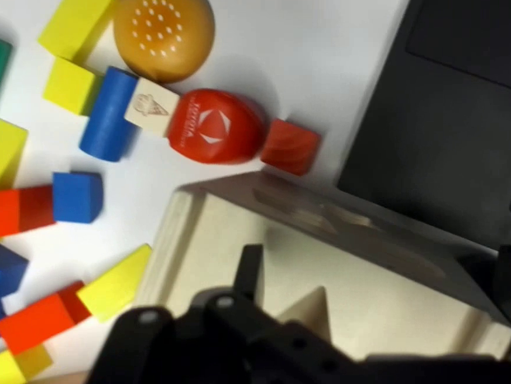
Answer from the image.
**Question:** Quick check: width of the red apple-like toy located at 217,126?
**Answer:** 5.7 cm

**Question:** what is distance of the red apple-like toy located at 217,126 to the camera
**Answer:** 25.6 cm

**Question:** Give the 3D distance separating the lid located at 387,310 and the red apple-like toy located at 217,126.
**Answer:** 15.1 cm

